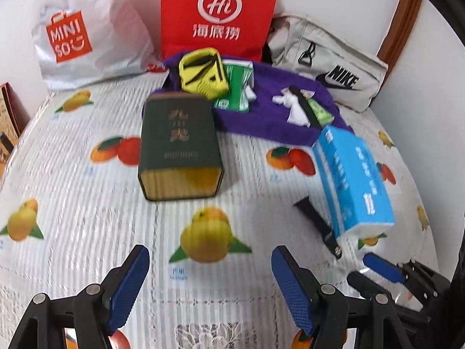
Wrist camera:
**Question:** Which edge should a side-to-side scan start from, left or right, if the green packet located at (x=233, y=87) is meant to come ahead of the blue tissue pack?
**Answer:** left

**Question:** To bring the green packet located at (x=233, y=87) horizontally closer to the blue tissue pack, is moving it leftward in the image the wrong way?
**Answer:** yes

